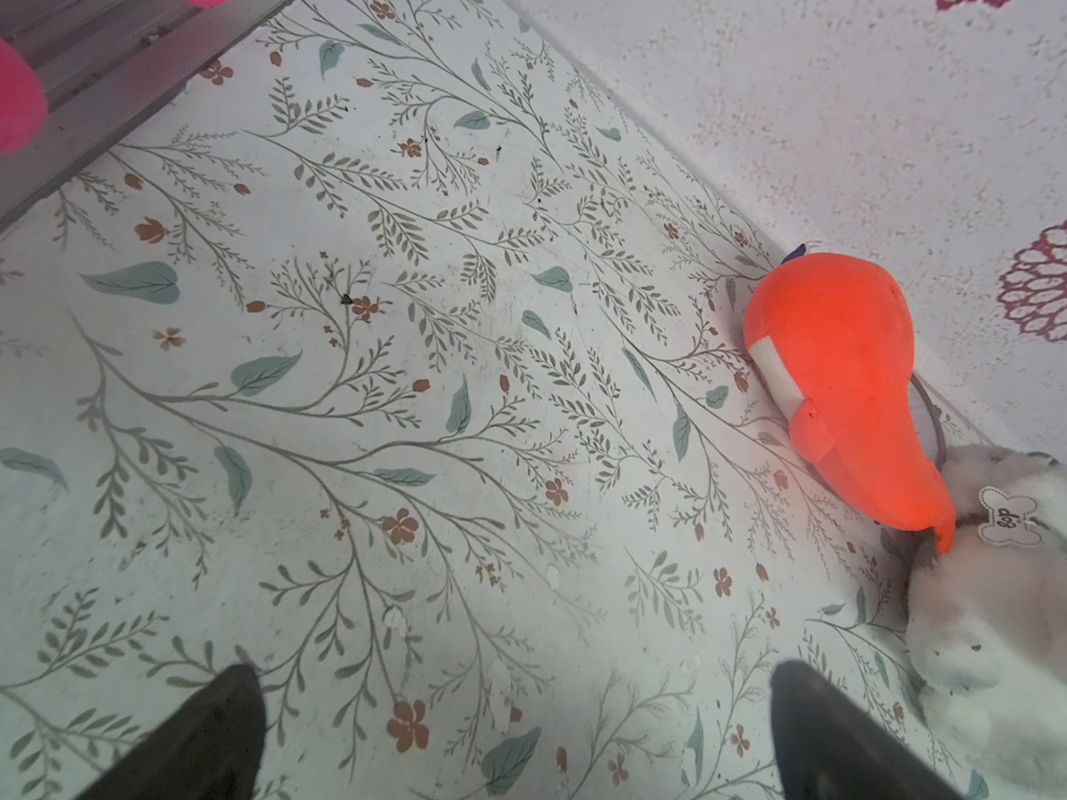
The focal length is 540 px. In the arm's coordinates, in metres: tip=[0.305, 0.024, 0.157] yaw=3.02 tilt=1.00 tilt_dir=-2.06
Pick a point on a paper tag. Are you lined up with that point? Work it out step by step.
Paper tag: pixel (1009, 528)
Spot straight below the gripper: (349, 672)
Offset right in the image ≈ 0.432 m
Offset up in the image ≈ 0.080 m
Image right, in the arm's axes = (cos(yaw), sin(yaw)) = (cos(3.02), sin(3.02)) = (-0.993, 0.121)
Image up, in the arm's axes = (-sin(yaw), cos(yaw)) = (-0.121, -0.993)
Move = offset right * image right + offset up * image up = 0.432 * (-0.993, 0.121) + 0.080 * (-0.121, -0.993) = (-0.439, -0.027) m
New position = tip + move = (0.305, 0.024) + (-0.439, -0.027) = (-0.134, -0.003) m
Length of the move = sqrt((-0.439)^2 + (-0.027)^2) = 0.440 m
Lined up (within 0.02 m)? 0.440 >= 0.02, so no
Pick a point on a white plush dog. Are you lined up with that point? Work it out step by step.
White plush dog: pixel (1041, 652)
Spot straight below the gripper: (349, 672)
Offset right in the image ≈ 0.389 m
Offset up in the image ≈ 0.005 m
Image right, in the arm's axes = (cos(yaw), sin(yaw)) = (cos(3.02), sin(3.02)) = (-0.993, 0.121)
Image up, in the arm's axes = (-sin(yaw), cos(yaw)) = (-0.121, -0.993)
Move = offset right * image right + offset up * image up = 0.389 * (-0.993, 0.121) + 0.005 * (-0.121, -0.993) = (-0.387, 0.042) m
New position = tip + move = (0.305, 0.024) + (-0.387, 0.042) = (-0.082, 0.066) m
Length of the move = sqrt((-0.387)^2 + 0.042^2) = 0.389 m
Lined up (within 0.02 m)? 0.389 >= 0.02, so no
